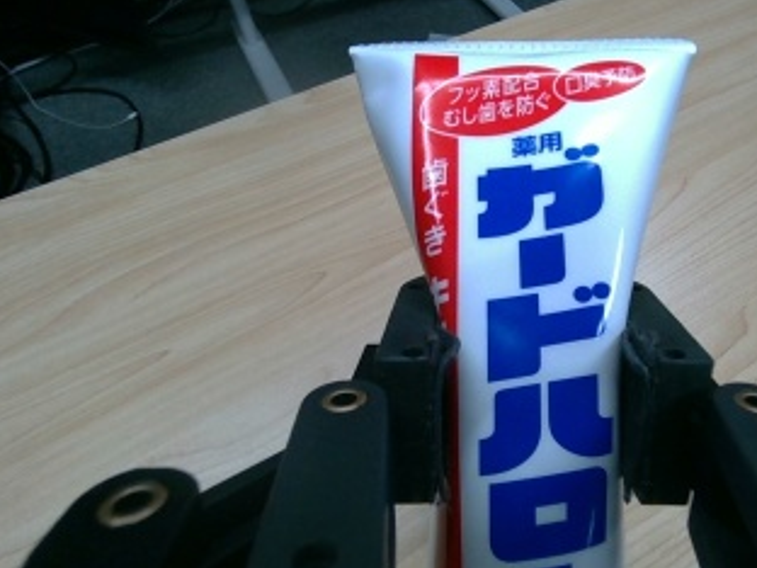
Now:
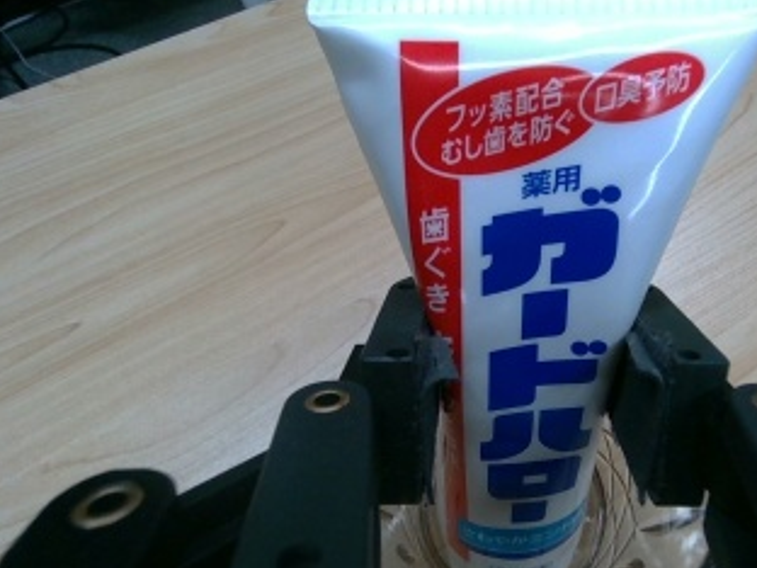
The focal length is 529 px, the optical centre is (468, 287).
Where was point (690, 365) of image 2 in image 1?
on the gripper
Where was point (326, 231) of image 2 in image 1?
[359, 281]
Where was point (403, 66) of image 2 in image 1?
moved
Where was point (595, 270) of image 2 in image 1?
moved
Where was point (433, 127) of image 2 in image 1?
moved
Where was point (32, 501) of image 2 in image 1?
hidden
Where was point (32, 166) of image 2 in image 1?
[120, 224]
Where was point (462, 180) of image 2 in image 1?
moved
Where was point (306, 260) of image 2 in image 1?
[345, 304]
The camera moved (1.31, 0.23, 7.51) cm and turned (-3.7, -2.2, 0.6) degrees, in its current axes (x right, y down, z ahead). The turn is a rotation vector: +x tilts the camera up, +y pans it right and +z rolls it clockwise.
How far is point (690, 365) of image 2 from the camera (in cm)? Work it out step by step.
Match in image 1: it moves with the camera, so can't triangulate
Estimated depth ≈ 7.3 cm
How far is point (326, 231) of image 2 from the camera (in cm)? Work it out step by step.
Match in image 1: (359, 281)
Lens distortion: small
Corrected for the turn = (359, 281) rotated by (3.7, 2.2, -0.6) degrees = (380, 248)
Shift in x = 380 − 326 = 54 px
Pixels from centre = 380 − 468 = -88 px
Depth = (focal length × move right − pixels from centre × move ahead) ÷ shift = (529 × 1.31 − (-88) × 7.51) ÷ 54 = (692.99 − (-660.88)) ÷ 54 = 1353.87 ÷ 54 = 25.1 cm
